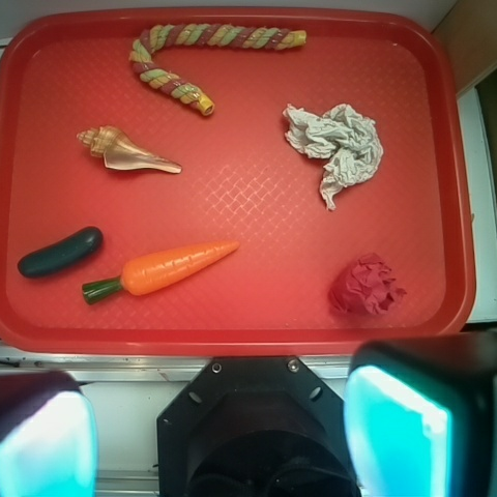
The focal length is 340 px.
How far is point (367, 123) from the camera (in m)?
0.257
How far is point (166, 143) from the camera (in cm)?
28.9
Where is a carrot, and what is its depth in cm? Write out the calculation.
Position in the image: (149, 273)
Edge pixels: (84, 295), (238, 243)
Size in pixels = √((238 - 84)² + (295 - 243)²) = 163 px
Real size ≈ 12.7 cm
Depth = focal length × real size / size in pixels = 340 × 12.7 / 163 = 26.5 cm
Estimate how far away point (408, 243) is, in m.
0.285
